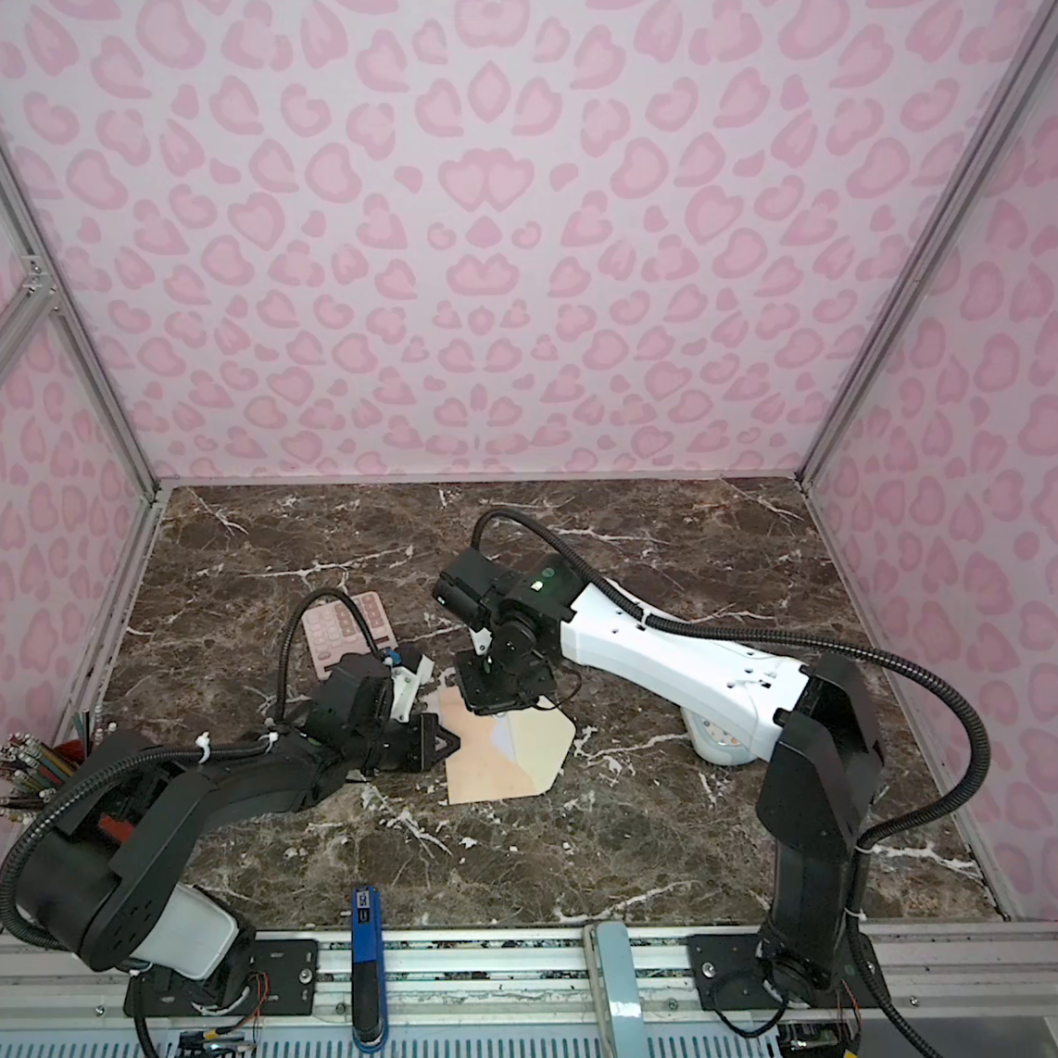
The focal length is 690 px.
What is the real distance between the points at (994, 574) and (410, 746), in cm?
75.9
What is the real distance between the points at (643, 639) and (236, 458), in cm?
90.3
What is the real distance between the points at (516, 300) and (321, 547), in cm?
49.2
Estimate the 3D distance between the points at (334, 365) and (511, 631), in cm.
65.3
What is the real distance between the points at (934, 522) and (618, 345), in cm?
51.2
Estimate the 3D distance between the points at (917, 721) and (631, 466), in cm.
58.2
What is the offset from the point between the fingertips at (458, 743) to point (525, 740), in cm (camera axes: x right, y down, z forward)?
9.0, 0.8, 3.9
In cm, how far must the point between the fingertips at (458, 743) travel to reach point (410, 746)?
10.3
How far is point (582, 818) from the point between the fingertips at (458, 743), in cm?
17.7
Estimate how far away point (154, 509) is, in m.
1.223
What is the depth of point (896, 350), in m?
1.039
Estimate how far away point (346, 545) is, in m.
1.143
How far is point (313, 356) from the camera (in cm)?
108.0
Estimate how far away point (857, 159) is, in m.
0.866
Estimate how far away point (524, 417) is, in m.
1.175
